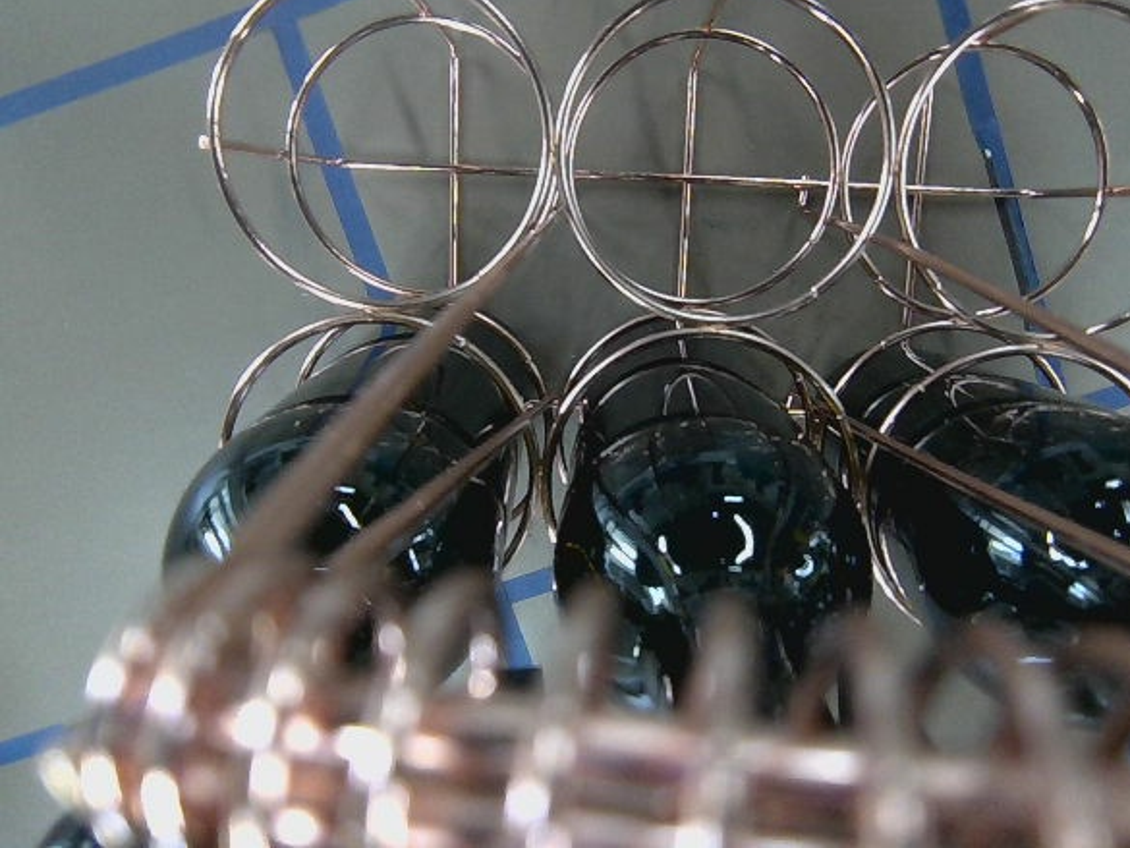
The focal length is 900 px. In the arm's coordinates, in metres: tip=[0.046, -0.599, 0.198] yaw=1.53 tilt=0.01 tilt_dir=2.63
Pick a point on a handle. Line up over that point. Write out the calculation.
Handle: at (582, 754)
Going straight down, the gripper lands at: (686, 697)
Offset right in the image ≈ -0.017 m
Offset up in the image ≈ 0.016 m, ignoring height (the point only appears below the landing spot because of the viewpoint)
Image right, in the arm's axes = (cos(yaw), sin(yaw)) = (cos(1.53), sin(1.53)) = (0.041, 0.999)
Image up, in the arm's axes = (-sin(yaw), cos(yaw)) = (-0.999, 0.041)
Move = offset right × image right + offset up × image up = -0.017 × (0.041, 0.999) + 0.016 × (-0.999, 0.041) = (-0.017, -0.016) m
Goal = tip + move = (0.046, -0.599) + (-0.017, -0.016) = (0.029, -0.615) m
Length of the move = √((-0.017)² + (-0.016)²) = 0.023 m
Lined up before the move (within 0.02 m)? 0.023 ≥ 0.02, so no
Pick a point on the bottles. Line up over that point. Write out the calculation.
Bottles: at (706, 522)
Going straight down, the gripper lands at: (686, 697)
Offset right in the image ≈ 0.006 m
Offset up in the image ≈ 0.027 m
Image right, in the arm's axes = (cos(yaw), sin(yaw)) = (cos(1.53), sin(1.53)) = (0.041, 0.999)
Image up, in the arm's axes = (-sin(yaw), cos(yaw)) = (-0.999, 0.041)
Move = offset right × image right + offset up × image up = 0.006 × (0.041, 0.999) + 0.027 × (-0.999, 0.041) = (-0.027, 0.007) m
Goal = tip + move = (0.046, -0.599) + (-0.027, 0.007) = (0.019, -0.592) m
Length of the move = √((-0.027)² + 0.007²) = 0.028 m
Lined up before the move (within 0.02 m)? 0.028 ≥ 0.02, so no
